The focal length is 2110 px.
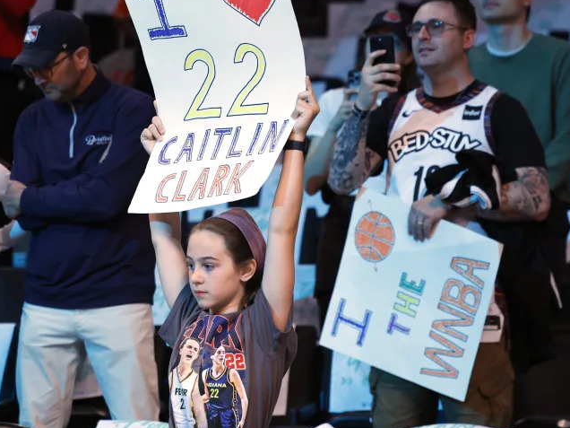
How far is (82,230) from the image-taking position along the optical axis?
7.25 m

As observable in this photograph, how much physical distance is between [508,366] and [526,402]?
1937 mm

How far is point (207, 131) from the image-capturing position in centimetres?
489

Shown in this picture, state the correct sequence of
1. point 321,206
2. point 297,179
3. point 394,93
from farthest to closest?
point 321,206, point 394,93, point 297,179

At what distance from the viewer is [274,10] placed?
4.72m

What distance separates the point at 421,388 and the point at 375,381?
21 centimetres

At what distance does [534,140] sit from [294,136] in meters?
1.87

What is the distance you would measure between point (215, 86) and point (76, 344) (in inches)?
104

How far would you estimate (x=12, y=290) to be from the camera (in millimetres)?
9577

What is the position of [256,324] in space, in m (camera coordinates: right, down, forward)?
(-0.07, 0.25, 4.88)

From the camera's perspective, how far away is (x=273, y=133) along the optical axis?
466 cm

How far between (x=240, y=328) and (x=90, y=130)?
2578 mm

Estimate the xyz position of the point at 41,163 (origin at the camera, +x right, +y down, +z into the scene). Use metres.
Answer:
(-0.86, -0.18, 7.46)

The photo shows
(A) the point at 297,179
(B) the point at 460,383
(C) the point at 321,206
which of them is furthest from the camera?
(C) the point at 321,206

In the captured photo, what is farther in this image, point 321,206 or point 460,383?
point 321,206

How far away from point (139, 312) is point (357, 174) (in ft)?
3.04

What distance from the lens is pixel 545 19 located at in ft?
46.5

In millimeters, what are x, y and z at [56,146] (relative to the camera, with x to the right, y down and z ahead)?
(-802, -236, 7415)

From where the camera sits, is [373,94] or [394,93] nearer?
[373,94]

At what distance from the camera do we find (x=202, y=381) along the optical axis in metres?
4.84

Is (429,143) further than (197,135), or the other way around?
(429,143)

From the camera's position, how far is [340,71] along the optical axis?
1393 cm

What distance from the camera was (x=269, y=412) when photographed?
4.94 metres
